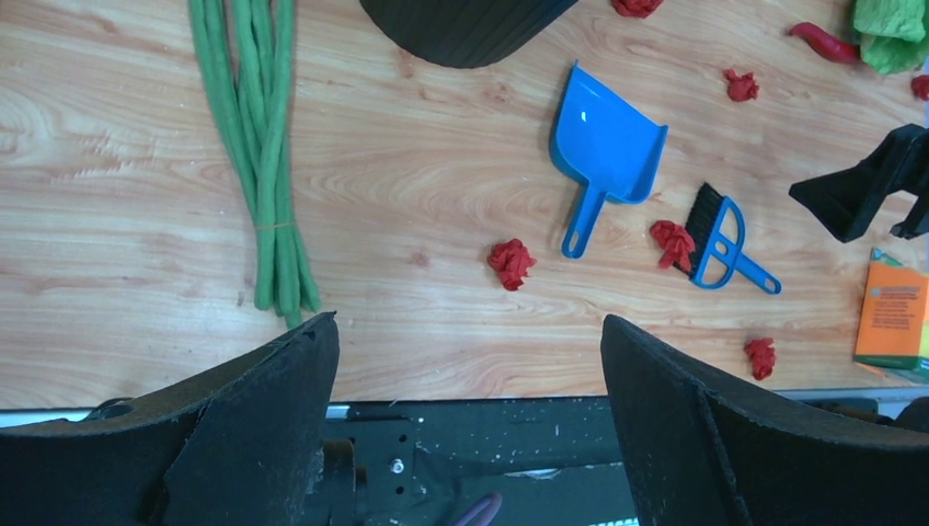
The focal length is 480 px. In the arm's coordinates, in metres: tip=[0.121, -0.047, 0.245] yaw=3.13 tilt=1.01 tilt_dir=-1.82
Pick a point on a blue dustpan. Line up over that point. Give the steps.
Blue dustpan: at (608, 141)
Going straight down, the gripper lands at: (359, 311)
Error right in the image ~ 0.237 m
Error up in the image ~ 0.170 m
Image right, in the arm's axes = (cos(yaw), sin(yaw)) = (cos(3.13), sin(3.13)) = (-1.000, 0.012)
Image up, in the arm's axes = (-sin(yaw), cos(yaw)) = (-0.012, -1.000)
Move = error right * image right + error up * image up = 0.237 * (-1.000, 0.012) + 0.170 * (-0.012, -1.000) = (-0.239, -0.167) m
New position = tip + move = (0.121, -0.047) + (-0.239, -0.167) = (-0.118, -0.214) m
Distance to move = sqrt((-0.239)**2 + (-0.167)**2) = 0.292 m
Lined up already (within 0.02 m)? 0.292 >= 0.02, so no
